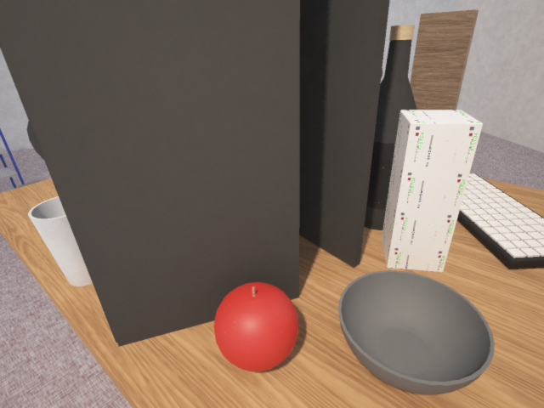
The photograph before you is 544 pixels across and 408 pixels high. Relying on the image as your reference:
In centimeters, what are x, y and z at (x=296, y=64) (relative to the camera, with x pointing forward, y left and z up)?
(27.7, -2.1, 12.2)

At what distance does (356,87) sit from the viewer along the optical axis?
351 mm

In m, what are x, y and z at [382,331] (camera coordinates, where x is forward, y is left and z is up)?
(0.350, -0.122, -0.140)

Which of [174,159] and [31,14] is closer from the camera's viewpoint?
[31,14]

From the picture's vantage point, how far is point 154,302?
339mm

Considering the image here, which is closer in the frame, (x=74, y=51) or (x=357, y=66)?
(x=74, y=51)

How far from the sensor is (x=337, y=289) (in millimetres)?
415

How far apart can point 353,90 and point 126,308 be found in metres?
0.338

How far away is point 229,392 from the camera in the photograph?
30.0cm

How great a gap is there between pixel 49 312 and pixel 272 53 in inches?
57.87

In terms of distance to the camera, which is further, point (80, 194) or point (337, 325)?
point (337, 325)

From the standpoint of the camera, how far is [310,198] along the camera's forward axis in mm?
473

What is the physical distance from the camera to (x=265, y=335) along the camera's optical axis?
0.281m

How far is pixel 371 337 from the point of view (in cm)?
34.2

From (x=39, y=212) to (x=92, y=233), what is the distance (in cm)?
19.1

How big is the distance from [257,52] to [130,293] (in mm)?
262

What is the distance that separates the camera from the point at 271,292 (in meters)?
0.309
